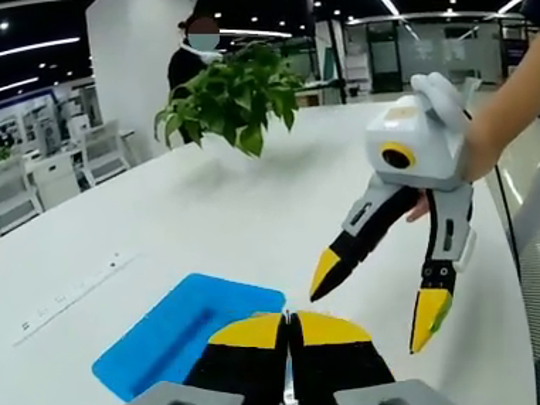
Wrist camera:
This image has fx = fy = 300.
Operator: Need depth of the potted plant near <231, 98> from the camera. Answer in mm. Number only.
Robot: 652
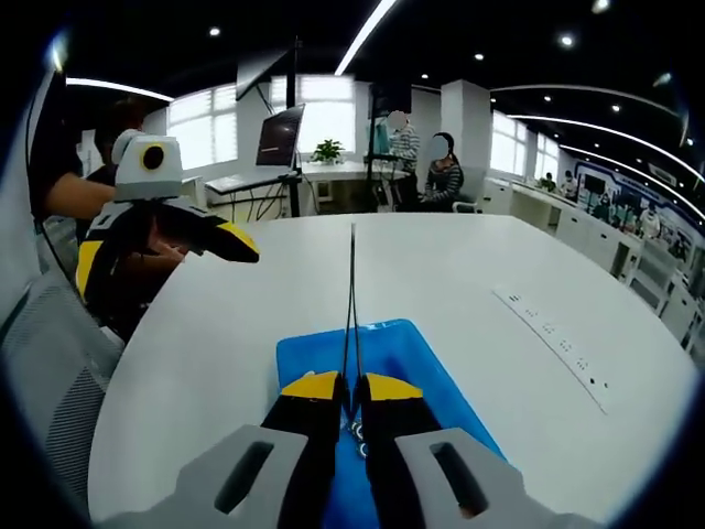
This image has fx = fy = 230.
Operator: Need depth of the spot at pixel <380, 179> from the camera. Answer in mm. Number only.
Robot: 2094
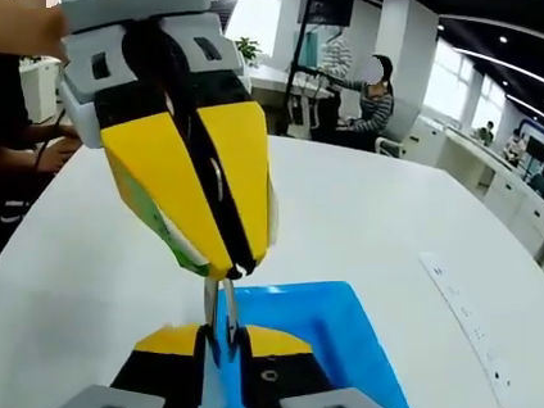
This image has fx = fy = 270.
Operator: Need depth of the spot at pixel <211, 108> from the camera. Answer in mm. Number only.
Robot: 78
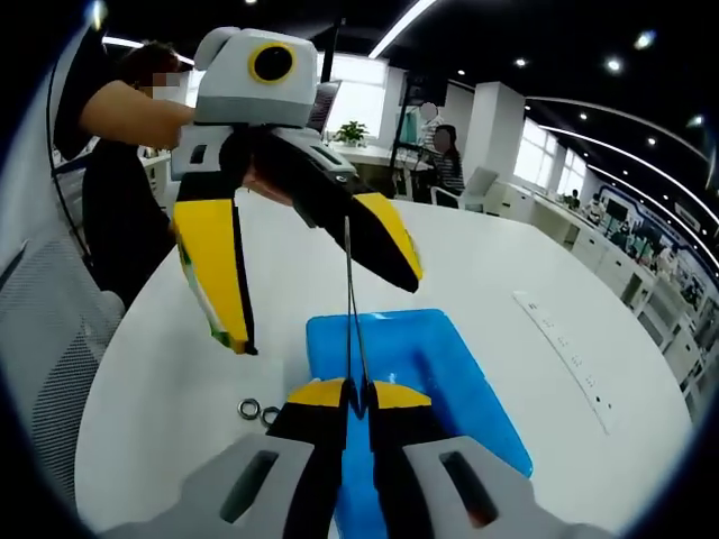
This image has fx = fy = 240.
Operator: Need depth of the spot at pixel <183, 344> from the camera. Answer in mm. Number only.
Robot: 182
